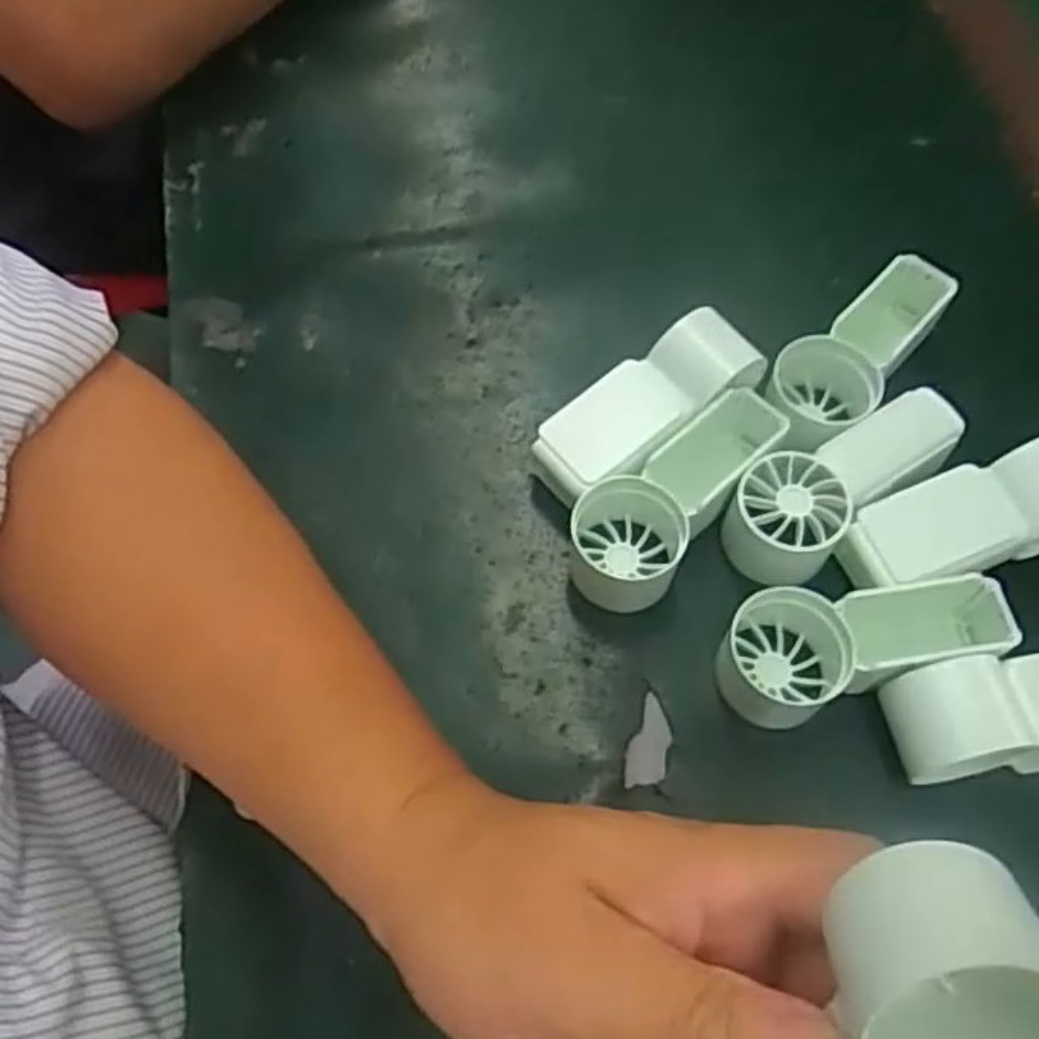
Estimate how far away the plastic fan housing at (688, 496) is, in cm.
34.4
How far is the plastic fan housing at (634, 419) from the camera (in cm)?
35.5
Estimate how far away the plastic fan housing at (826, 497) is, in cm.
34.1
